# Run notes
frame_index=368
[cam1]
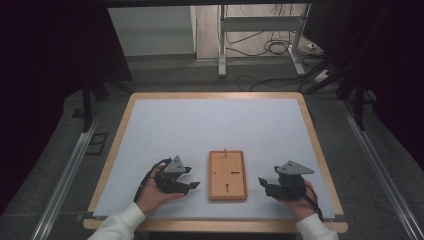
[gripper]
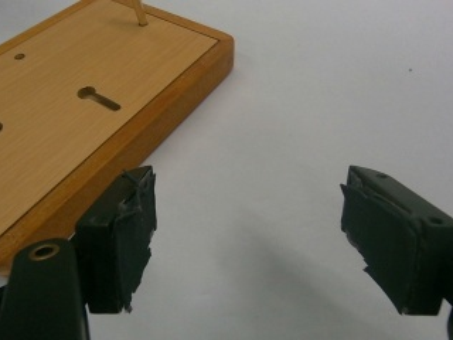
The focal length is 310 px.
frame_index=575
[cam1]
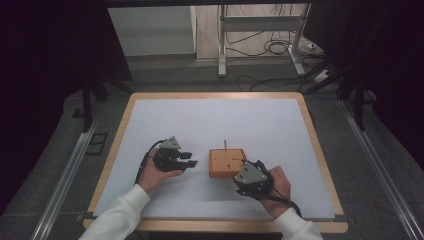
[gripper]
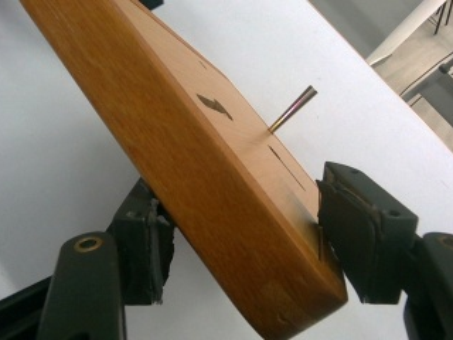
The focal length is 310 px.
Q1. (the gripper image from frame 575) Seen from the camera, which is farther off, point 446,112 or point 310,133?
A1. point 446,112

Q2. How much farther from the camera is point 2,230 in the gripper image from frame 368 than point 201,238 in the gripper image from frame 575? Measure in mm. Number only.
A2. 46

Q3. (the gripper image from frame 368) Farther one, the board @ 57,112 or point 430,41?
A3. point 430,41

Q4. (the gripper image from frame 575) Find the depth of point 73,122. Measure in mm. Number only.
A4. 185

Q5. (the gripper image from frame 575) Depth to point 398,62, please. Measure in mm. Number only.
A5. 2317

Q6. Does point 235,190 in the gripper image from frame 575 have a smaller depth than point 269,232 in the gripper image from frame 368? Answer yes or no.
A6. yes

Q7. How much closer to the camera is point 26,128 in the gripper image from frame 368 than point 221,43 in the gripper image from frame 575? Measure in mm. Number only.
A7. 148

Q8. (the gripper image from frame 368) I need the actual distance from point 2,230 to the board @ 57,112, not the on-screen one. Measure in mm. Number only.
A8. 64

